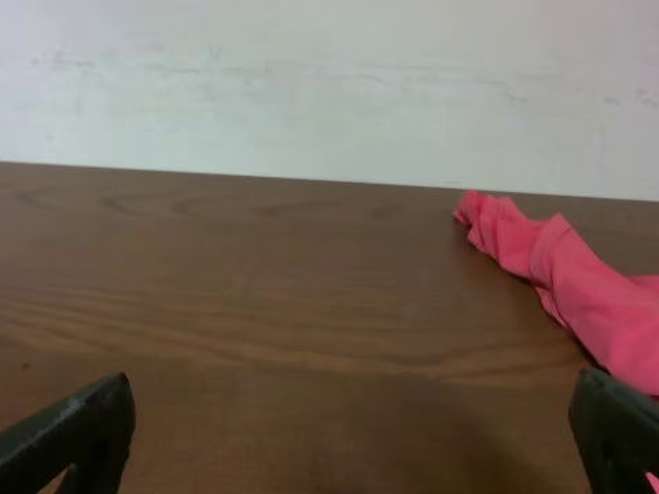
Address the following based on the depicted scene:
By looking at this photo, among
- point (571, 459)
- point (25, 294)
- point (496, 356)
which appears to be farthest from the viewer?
point (25, 294)

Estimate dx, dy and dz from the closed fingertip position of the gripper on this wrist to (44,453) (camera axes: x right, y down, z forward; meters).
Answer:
(-0.049, -0.001, -0.022)

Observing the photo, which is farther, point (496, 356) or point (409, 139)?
point (409, 139)

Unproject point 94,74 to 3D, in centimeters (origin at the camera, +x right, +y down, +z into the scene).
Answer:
(-30.0, -22.1, 57.8)

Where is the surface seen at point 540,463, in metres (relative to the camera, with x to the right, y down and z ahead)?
(0.126, 0.130, 0.260)

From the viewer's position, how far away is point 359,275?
42.5 cm

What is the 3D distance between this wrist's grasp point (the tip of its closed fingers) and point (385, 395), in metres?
0.222

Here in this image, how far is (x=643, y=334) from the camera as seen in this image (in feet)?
0.950

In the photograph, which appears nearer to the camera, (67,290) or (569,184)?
(67,290)

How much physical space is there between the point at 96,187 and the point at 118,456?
22.27 inches

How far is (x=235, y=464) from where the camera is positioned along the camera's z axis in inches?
10.26

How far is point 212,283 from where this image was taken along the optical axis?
0.410m

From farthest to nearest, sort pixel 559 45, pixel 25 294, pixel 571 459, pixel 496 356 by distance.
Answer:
pixel 559 45, pixel 25 294, pixel 496 356, pixel 571 459

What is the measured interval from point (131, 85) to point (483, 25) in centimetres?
43.8

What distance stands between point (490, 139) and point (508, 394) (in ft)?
1.149

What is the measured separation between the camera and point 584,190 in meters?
0.567

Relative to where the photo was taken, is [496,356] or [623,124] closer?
[496,356]

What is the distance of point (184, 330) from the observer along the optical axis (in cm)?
35.8

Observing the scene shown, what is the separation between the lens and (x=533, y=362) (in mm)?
328

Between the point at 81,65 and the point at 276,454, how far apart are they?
0.548 meters

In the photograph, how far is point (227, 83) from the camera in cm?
55.8

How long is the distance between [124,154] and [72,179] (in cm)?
7.3

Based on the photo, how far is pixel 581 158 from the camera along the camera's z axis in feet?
1.791

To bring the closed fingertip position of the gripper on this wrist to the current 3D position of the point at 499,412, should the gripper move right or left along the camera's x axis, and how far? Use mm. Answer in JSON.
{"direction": "right", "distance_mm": 109}

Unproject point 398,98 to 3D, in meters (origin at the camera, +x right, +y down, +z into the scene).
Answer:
(0.085, -0.181, 0.538)

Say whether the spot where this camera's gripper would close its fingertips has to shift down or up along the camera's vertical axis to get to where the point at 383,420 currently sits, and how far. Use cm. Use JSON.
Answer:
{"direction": "down", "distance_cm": 7.7}

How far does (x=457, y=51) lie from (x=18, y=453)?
0.541m
